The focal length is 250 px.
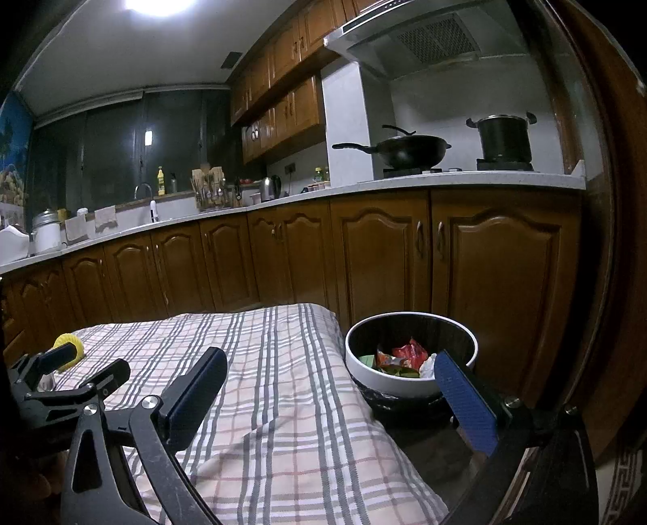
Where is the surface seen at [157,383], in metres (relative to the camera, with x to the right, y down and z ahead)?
(-0.251, 0.156, 0.279)

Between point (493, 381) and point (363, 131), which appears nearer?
point (493, 381)

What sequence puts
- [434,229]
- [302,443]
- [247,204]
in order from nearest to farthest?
[302,443] → [434,229] → [247,204]

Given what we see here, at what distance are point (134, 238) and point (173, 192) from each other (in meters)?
0.724

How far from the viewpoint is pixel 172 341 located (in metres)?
0.406

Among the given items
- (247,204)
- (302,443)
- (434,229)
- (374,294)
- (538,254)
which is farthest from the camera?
(247,204)

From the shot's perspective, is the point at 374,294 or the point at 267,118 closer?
the point at 374,294

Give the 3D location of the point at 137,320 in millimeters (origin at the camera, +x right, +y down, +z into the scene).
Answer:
(-1243, 278, 1256)

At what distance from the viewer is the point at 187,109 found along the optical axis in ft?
5.624

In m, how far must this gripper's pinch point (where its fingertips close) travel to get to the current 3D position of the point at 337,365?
0.200

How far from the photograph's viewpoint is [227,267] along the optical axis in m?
1.621

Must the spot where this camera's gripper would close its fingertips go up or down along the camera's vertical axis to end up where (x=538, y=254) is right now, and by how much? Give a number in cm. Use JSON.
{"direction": "up", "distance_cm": 9.9}

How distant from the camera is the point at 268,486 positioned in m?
0.158

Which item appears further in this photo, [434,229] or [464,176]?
[434,229]

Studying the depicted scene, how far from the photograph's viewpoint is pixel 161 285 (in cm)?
134.8

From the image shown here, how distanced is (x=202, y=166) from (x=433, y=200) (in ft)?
6.128

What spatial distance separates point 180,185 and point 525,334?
8.032 feet

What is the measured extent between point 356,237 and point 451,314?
0.467m

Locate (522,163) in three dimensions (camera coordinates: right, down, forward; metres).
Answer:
(0.633, -0.376, 0.567)

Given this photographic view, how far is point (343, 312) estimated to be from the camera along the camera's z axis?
1151 mm

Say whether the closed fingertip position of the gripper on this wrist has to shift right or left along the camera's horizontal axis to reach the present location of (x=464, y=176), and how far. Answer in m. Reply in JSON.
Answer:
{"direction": "right", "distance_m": 0.362}

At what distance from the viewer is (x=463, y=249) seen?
2.176 feet

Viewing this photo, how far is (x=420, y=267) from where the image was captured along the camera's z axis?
788mm

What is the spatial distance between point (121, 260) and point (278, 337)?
1.440 metres

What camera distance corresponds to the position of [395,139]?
0.861 metres

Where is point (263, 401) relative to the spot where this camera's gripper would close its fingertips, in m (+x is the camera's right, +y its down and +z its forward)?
(-0.079, 0.110, 0.135)

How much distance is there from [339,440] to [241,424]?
0.369 feet
